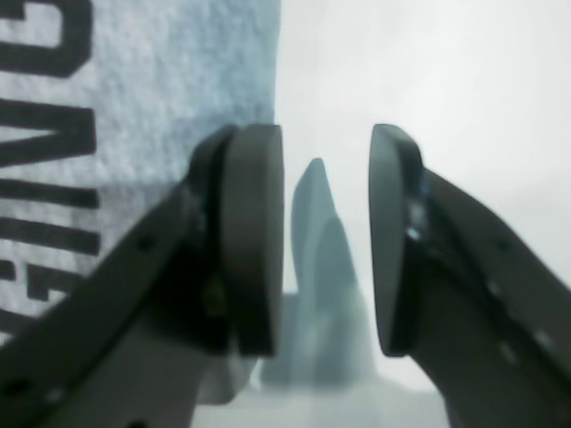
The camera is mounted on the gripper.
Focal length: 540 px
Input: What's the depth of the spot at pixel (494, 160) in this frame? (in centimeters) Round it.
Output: Approximately 14 centimeters.
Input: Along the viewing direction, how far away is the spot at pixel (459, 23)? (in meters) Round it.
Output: Approximately 0.13 meters.
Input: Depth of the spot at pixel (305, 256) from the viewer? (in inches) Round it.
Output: Approximately 6 inches.
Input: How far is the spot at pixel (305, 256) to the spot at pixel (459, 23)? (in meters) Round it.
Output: Approximately 0.07 meters.
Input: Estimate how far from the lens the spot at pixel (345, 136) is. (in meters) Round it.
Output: Approximately 0.14 meters.
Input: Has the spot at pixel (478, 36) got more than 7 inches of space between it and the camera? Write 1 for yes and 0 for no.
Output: 0
